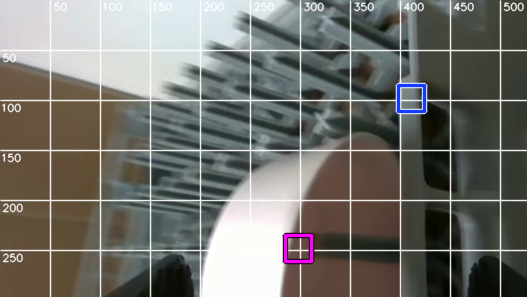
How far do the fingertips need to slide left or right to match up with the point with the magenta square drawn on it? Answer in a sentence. The arm's lateral step to align the jaws with the point with the magenta square drawn on it is 0.8 cm left.
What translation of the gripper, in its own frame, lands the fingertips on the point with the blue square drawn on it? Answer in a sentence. The gripper-frame move from the fingertips to the point with the blue square drawn on it is 2.9 cm right, 2.5 cm up and 5.3 cm forward.
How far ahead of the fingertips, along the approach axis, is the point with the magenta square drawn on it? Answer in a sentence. Along the tool axis, the point with the magenta square drawn on it sits beyond the tool tip by 3.1 cm.
